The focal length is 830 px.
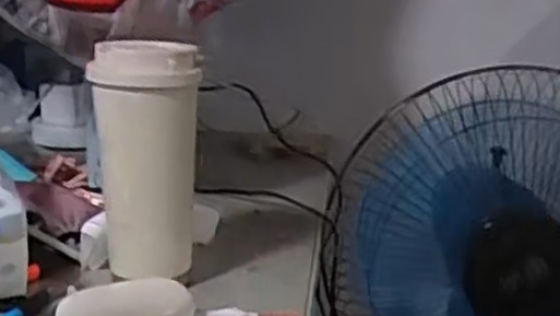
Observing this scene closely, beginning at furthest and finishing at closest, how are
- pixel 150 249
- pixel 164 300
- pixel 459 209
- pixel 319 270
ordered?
pixel 459 209 → pixel 319 270 → pixel 150 249 → pixel 164 300

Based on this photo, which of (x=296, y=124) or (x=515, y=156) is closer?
(x=515, y=156)

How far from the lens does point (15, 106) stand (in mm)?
847

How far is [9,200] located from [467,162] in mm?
425

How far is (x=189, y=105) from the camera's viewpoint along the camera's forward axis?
64.3 centimetres

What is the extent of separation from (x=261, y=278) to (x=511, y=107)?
0.934ft

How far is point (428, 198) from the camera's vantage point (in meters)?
0.810

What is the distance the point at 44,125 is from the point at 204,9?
13.52 inches

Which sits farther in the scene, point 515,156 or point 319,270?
point 515,156

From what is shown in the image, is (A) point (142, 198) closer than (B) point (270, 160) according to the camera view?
Yes

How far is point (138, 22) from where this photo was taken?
71.6cm

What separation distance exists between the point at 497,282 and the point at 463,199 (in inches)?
5.62

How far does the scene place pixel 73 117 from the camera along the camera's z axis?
1005 mm

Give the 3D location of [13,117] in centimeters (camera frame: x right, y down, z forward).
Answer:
(-26.9, -4.1, 83.5)

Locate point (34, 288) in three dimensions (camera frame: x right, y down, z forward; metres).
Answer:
(-0.207, 0.109, 0.694)

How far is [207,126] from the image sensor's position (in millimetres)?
1200

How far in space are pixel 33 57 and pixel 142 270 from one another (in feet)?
1.436

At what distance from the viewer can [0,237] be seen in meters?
0.605

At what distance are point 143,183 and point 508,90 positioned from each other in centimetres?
34.4

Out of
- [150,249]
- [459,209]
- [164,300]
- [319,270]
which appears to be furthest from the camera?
[459,209]

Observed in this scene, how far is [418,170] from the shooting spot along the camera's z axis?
2.598 feet

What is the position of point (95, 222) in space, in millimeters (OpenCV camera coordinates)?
(-154, 54, 693)

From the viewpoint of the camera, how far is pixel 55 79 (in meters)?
1.014
